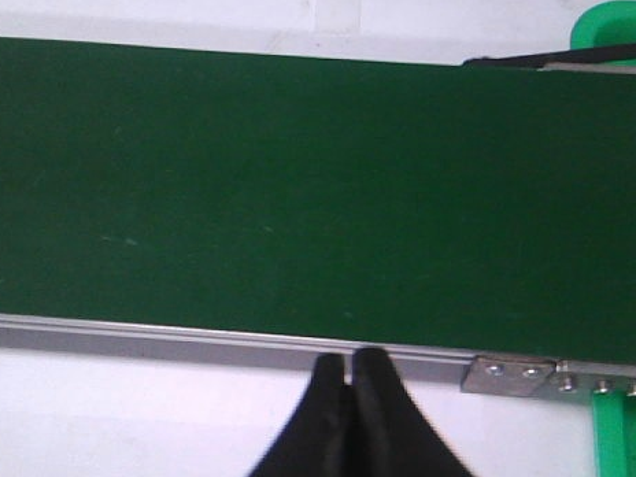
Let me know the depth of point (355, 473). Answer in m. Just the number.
0.093
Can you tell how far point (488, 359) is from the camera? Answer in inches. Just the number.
11.3
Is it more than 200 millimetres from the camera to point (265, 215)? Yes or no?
Yes.
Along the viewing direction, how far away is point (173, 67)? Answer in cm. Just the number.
35.3
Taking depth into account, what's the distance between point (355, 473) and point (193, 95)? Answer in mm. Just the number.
283
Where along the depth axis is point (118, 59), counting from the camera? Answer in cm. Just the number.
35.7
